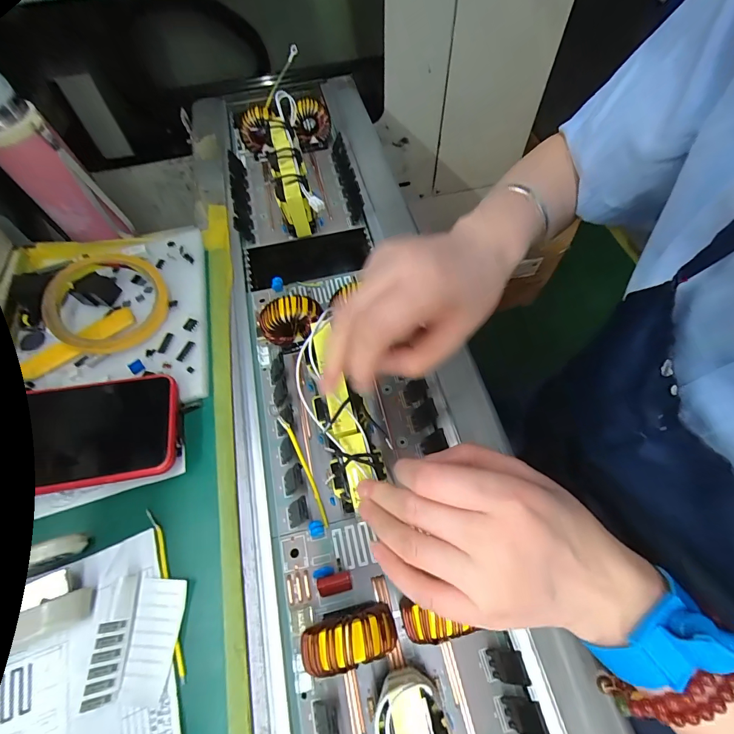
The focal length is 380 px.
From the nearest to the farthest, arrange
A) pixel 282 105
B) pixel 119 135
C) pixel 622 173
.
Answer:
pixel 622 173 < pixel 282 105 < pixel 119 135

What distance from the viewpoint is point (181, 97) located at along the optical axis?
2.683 feet

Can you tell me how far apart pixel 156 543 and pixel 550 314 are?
52.3 cm

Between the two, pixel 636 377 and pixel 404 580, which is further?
pixel 636 377

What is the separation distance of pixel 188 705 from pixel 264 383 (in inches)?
8.26

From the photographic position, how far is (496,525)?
0.167 meters

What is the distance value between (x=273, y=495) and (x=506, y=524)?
17.5cm

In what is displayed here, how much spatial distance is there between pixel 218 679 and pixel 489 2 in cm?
79.4

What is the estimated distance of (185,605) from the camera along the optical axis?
238mm

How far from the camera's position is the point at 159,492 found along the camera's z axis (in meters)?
0.274

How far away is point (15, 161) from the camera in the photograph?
14.63 inches

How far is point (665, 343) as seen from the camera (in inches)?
7.61

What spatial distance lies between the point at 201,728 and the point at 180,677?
28 mm

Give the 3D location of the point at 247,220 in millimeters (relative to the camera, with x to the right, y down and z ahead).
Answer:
(-128, -156, 405)

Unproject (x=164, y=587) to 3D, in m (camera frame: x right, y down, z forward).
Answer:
(-0.129, 0.140, 0.241)

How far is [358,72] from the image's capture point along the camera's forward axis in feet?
2.914

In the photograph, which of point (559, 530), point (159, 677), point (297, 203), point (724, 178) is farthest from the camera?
point (297, 203)

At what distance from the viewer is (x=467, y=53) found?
0.566 metres

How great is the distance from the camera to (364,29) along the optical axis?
74.1cm

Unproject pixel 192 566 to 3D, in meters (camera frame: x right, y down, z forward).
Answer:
(-0.114, 0.131, 0.249)

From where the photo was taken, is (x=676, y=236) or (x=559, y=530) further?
(x=676, y=236)

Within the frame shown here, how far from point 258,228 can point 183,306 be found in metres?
0.129

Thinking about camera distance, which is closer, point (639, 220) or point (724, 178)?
point (724, 178)
